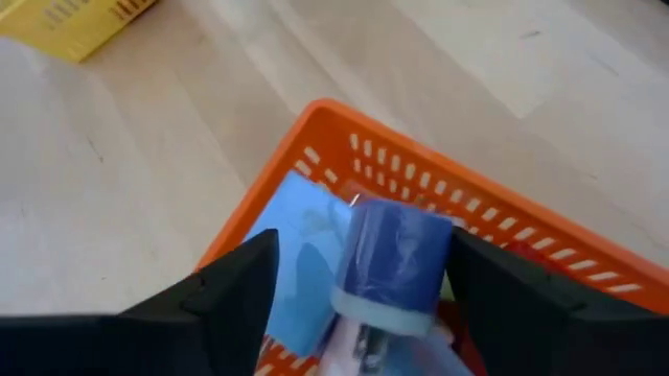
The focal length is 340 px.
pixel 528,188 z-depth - 0.168 m
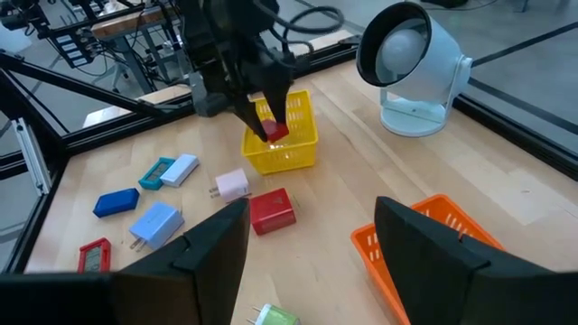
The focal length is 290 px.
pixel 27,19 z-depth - 1.415 m
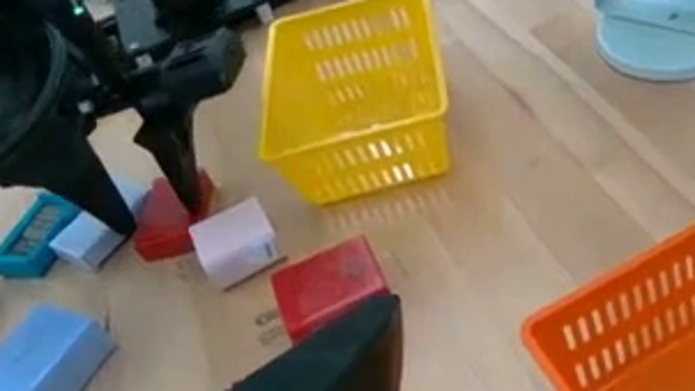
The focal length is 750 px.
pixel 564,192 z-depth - 0.418 m
